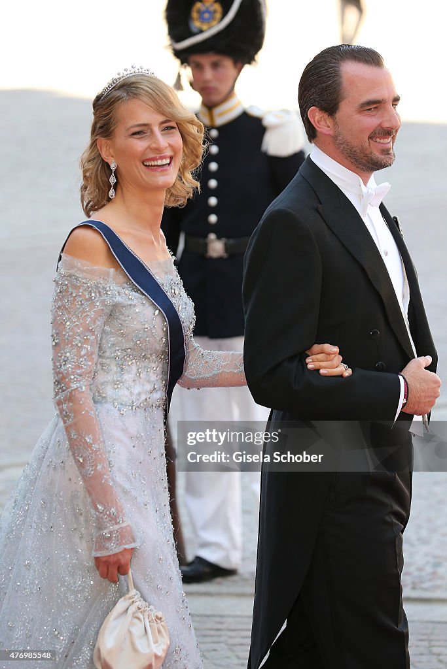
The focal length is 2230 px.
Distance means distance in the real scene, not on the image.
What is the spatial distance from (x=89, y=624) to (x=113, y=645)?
0.39m

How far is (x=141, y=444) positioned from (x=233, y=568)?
11.8 feet

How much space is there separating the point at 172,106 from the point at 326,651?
1.58 meters

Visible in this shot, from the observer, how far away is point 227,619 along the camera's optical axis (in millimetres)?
8828

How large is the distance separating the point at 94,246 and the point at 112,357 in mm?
307

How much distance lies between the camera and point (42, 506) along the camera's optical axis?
613 cm

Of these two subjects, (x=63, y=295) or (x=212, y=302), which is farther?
(x=212, y=302)

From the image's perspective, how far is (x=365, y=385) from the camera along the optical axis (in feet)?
18.2

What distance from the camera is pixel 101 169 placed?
6371 mm

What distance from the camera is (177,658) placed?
20.0 ft

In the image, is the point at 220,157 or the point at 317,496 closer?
the point at 317,496

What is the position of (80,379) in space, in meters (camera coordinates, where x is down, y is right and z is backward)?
(0.12, -0.37, -5.82)

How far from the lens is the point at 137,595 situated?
583 centimetres

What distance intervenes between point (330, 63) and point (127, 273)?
790mm

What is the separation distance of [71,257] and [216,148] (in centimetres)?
379

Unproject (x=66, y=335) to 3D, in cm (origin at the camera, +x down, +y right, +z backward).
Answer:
(0, -41, -584)

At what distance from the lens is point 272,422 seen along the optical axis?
6.21 m

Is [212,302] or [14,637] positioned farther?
[212,302]

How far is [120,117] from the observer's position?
618 centimetres

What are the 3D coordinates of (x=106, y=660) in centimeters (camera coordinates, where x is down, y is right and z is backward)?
(81, -29, -555)

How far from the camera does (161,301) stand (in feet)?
20.1
